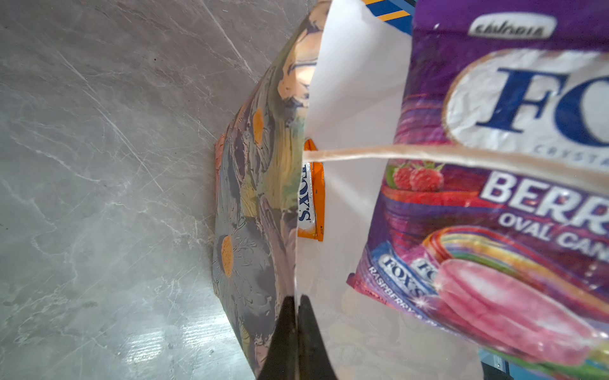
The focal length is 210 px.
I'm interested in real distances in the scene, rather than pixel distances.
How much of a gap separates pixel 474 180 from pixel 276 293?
0.089 metres

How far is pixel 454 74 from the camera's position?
0.076 metres

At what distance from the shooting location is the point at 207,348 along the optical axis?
29.6 centimetres

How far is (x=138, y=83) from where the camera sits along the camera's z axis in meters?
0.289

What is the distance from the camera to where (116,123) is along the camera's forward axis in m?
0.274

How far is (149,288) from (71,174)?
157 millimetres

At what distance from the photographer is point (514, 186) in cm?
6.7

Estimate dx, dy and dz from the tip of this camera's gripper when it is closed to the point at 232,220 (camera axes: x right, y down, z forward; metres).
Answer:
(-0.051, -0.026, 0.075)

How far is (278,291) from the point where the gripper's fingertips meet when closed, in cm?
1.1

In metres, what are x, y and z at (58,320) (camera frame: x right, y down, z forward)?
(-0.263, 0.138, 0.233)

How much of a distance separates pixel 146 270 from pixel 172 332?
0.085m

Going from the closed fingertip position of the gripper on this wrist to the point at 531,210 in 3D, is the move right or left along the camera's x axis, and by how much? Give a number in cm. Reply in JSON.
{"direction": "right", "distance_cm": 7.3}

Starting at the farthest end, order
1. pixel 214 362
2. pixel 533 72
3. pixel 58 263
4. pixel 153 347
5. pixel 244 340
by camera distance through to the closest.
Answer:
1. pixel 214 362
2. pixel 153 347
3. pixel 58 263
4. pixel 244 340
5. pixel 533 72

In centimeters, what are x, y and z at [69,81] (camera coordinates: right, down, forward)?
(-27.5, -11.9, 25.6)

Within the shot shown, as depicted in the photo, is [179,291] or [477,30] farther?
[179,291]

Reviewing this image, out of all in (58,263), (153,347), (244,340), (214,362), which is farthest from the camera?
(214,362)

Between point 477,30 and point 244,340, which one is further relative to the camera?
point 244,340

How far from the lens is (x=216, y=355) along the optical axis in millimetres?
301

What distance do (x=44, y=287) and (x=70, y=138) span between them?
0.157 meters

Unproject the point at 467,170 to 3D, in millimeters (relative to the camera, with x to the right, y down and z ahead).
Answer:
(58, -5, 73)

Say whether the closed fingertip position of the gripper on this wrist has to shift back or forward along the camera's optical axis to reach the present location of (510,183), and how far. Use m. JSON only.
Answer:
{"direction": "back", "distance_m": 0.027}

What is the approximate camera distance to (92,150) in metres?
0.260

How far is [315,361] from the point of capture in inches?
2.41

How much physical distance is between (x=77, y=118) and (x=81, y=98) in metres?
0.024

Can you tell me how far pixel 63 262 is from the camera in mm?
240

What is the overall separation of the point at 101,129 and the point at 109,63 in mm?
84

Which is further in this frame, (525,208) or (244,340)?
(244,340)
